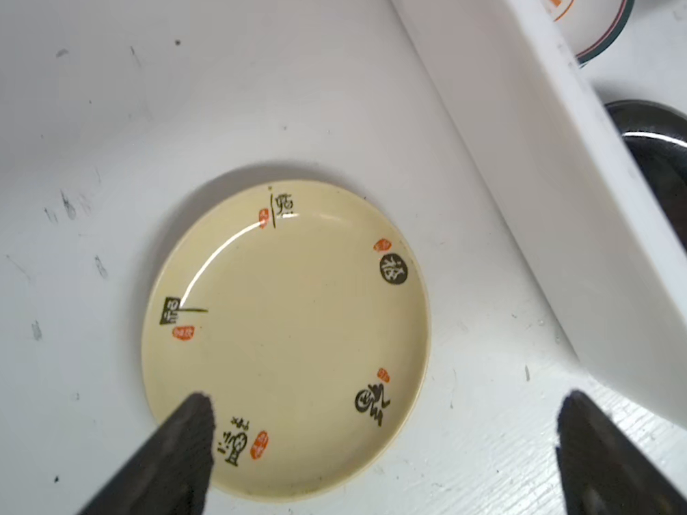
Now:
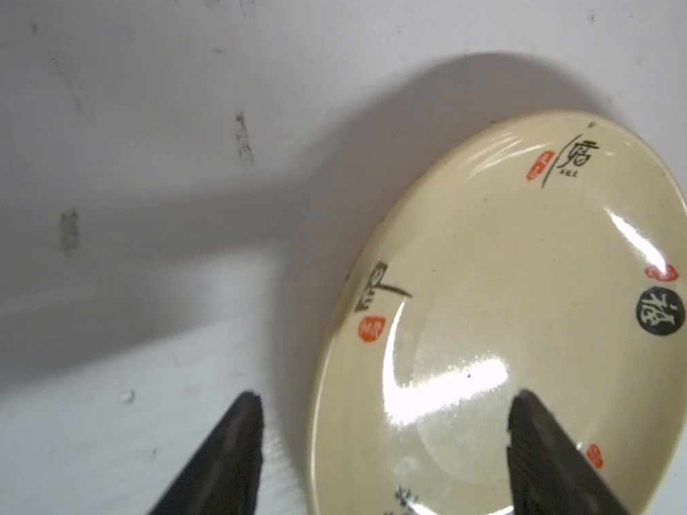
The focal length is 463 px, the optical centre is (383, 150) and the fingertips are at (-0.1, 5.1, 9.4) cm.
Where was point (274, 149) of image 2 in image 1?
[117, 265]
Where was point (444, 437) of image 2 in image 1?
[257, 383]
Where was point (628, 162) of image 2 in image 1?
[318, 194]
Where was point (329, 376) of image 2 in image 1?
[154, 363]
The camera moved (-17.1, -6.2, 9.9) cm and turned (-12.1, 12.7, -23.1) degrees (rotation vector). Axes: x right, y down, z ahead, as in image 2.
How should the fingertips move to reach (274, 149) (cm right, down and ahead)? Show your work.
Match in image 1: (117, 265)
Lens distortion: small
With the camera's turn undone = (117, 265) rotated by (12.1, -12.7, 23.1) degrees = (-47, 24)
Shift in x = -47 - 274 = -321 px
Pixels from centre = -47 - 383 = -430 px
Depth = (focal length * move right - pixels from centre * move ahead) / shift = (463 * (-17.1) - (-430) * 9.9) / (-321) = (-7917.3 - (-4257)) / (-321) = -3660.3 / (-321) = 11.4 cm
Right of the camera = (x - centre x) * depth / focal length = (274 - 383) * 11.4 / 463 = -2.7 cm
Down from the camera = (y - centre y) * depth / focal length = (149 - 150) * 11.4 / 463 = 0.0 cm
Offset = (right, down, depth) - fingertips = (-2.7, 0.0, 11.4) - (-0.1, 5.1, 9.4) = (-2.6, -5.1, 2.0) cm
Would closing now pinch that exact spot? no
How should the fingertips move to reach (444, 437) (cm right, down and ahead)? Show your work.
Match in image 1: (257, 383)
Lens distortion: small
With the camera's turn undone = (257, 383) rotated by (12.1, -12.7, 23.1) degrees = (85, 202)
Shift in x = 85 - 444 = -359 px
Pixels from centre = 85 - 383 = -298 px
Depth = (focal length * move right - pixels from centre * move ahead) / shift = (463 * (-17.1) - (-298) * 9.9) / (-359) = (-7917.3 - (-2950.2)) / (-359) = -4967.1 / (-359) = 13.8 cm
Right of the camera: about 1.8 cm
Down from the camera: about 8.0 cm
Offset = (right, down, depth) - fingertips = (1.8, 8.0, 13.8) - (-0.1, 5.1, 9.4) = (1.9, 2.9, 4.4) cm
Would closing now pinch that exact spot? no
